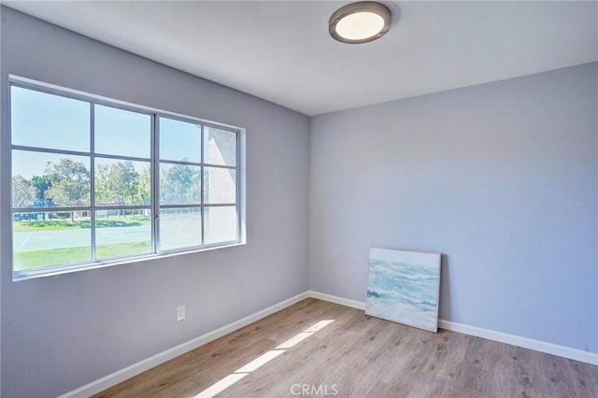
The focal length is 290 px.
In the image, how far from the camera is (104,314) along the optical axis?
2.11 m

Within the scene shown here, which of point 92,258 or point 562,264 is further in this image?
point 562,264

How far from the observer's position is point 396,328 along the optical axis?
3.10 m

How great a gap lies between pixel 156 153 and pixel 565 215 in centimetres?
356

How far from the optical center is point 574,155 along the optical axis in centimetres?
251

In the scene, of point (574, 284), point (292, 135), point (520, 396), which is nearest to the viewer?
point (520, 396)

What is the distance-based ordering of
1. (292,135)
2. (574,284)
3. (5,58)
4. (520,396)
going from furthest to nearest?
1. (292,135)
2. (574,284)
3. (520,396)
4. (5,58)

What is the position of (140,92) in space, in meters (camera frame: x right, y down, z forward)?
(-1.26, -0.84, 2.33)

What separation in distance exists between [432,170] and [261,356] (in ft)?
8.26

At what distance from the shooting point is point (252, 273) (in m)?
3.28

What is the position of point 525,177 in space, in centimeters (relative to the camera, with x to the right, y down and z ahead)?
(208, -20, 270)

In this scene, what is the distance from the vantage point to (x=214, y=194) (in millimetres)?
3006

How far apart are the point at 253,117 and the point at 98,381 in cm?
267

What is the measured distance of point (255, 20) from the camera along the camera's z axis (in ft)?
6.08

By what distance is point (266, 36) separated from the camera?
204 cm

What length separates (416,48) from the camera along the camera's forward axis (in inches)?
86.5

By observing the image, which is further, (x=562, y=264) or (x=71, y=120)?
(x=562, y=264)

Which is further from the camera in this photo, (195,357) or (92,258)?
(195,357)

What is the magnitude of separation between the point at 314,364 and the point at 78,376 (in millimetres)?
1687

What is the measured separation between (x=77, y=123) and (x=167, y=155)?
2.22 ft

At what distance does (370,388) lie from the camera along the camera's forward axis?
214 centimetres

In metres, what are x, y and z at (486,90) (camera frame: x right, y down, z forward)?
(1.83, -1.07, 2.88)

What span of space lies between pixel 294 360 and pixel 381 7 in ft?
8.72
